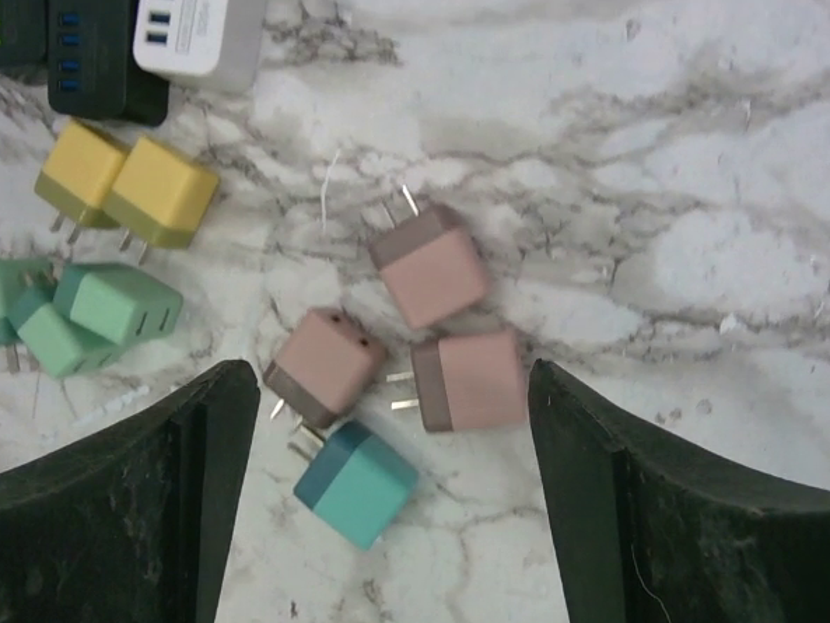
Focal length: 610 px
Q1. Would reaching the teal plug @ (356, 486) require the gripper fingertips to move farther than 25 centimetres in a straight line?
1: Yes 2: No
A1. 2: No

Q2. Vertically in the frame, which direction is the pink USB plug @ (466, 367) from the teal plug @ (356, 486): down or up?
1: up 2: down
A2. 1: up

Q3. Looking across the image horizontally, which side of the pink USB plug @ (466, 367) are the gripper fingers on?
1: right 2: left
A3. 2: left

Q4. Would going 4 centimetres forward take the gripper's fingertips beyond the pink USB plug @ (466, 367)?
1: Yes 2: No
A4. 2: No

